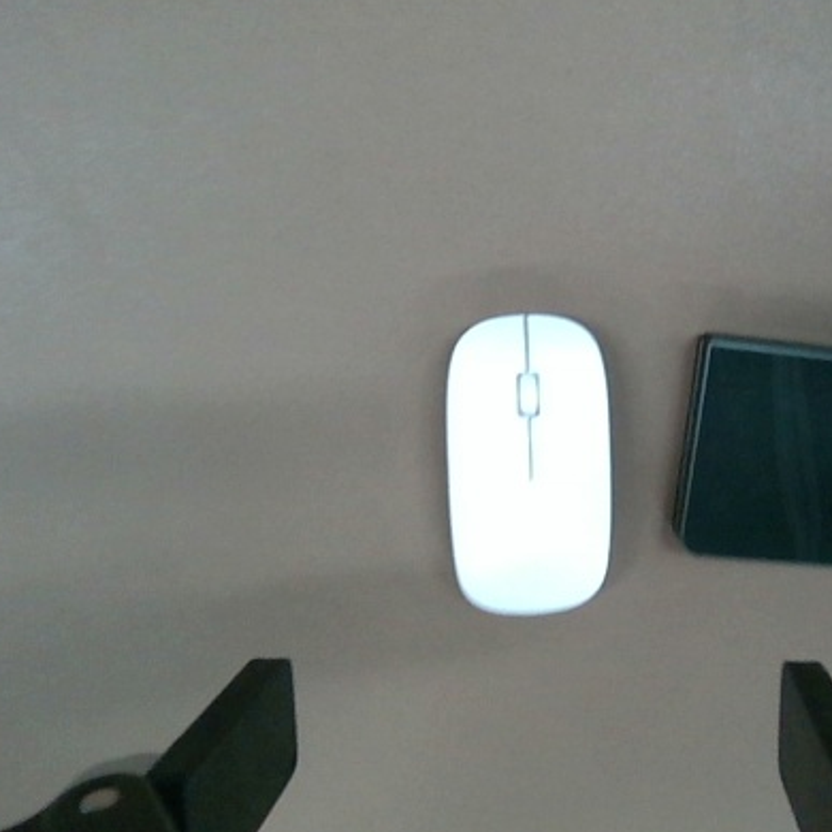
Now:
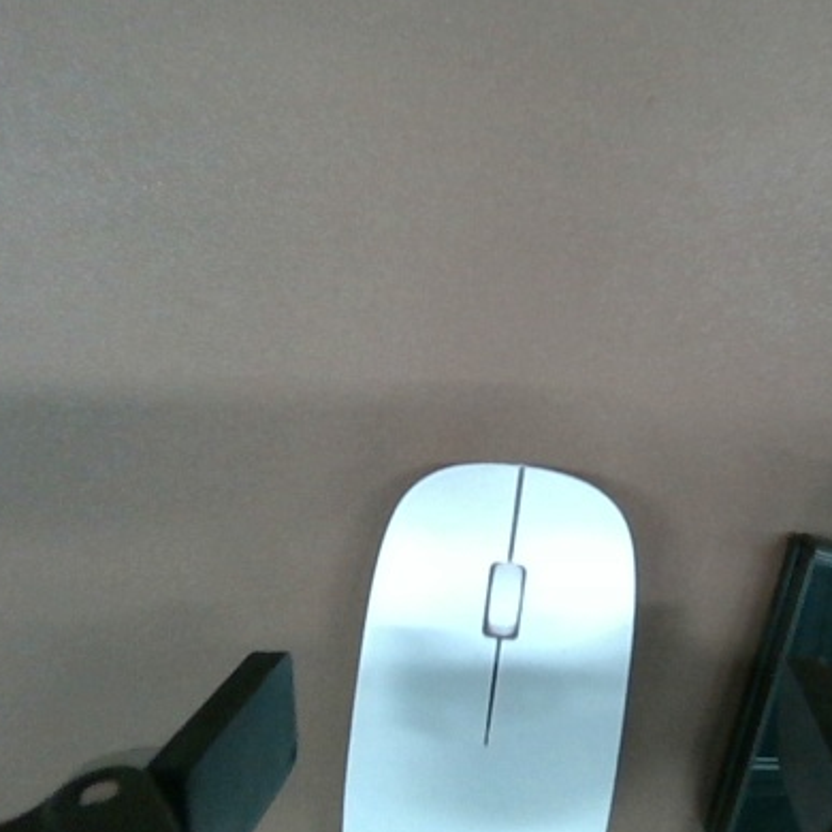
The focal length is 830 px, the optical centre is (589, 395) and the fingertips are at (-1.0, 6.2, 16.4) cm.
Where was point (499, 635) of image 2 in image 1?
[529, 415]
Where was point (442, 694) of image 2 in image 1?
[500, 456]
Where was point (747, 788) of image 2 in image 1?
[691, 489]
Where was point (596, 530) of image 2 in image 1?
[577, 345]
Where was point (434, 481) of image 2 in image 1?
[471, 333]
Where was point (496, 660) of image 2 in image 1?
[529, 429]
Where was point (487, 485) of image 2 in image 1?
[505, 329]
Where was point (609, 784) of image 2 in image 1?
[607, 503]
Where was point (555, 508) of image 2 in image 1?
[549, 336]
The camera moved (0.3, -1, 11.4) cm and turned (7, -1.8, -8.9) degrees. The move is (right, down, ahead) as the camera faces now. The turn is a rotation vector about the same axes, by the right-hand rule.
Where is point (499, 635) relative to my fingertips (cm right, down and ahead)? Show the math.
In image 1: (529, 415)
Lens distortion: small
Without the rotation = (529, 415) rotated by (-7, 1.8, 8.9) degrees = (544, 509)
Disparity in y = 509 − 635 = -126 px
Pixels from centre = 509 − 395 = 114 px
Depth = (focal length × move down − pixels from centre × move ahead) ÷ disparity = (830 × (-1) − 114 × 11.4) ÷ (-126) = (-830 − 1299.6) ÷ (-126) = -2129.6 ÷ (-126) = 16.9 cm
Right of the camera = (x − centre x) × depth ÷ focal length = (499 − 589) × 16.9 ÷ 830 = -1.8 cm
Down from the camera = (y − centre y) × depth ÷ focal length = (635 − 395) × 16.9 ÷ 830 = 4.9 cm
Offset = (right, down, depth) − fingertips = (-1.8, 4.9, 16.9) − (-1.0, 6.2, 16.4) = (-0.8, -1.3, 0.5) cm
Would the fingertips close on that exact spot? maybe
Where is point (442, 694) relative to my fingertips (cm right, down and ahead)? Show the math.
In image 1: (500, 456)
Lens distortion: small
Without the rotation = (500, 456) rotated by (-7, 1.8, 8.9) degrees = (509, 546)
Disparity in y = 546 − 694 = -148 px
Pixels from centre = 546 − 395 = 151 px
Depth = (focal length × move down − pixels from centre × move ahead) ÷ disparity = (830 × (-1) − 151 × 11.4) ÷ (-148) = (-830 − 1721.4) ÷ (-148) = -2551.4 ÷ (-148) = 17.2 cm
Right of the camera = (x − centre x) × depth ÷ focal length = (442 − 589) × 17.2 ÷ 830 = -3.0 cm
Down from the camera = (y − centre y) × depth ÷ focal length = (694 − 395) × 17.2 ÷ 830 = 6.2 cm
Offset = (right, down, depth) − fingertips = (-3.0, 6.2, 17.2) − (-1.0, 6.2, 16.4) = (-2.0, 0.0, 0.8) cm
Would the fingertips close on that exact spot? maybe
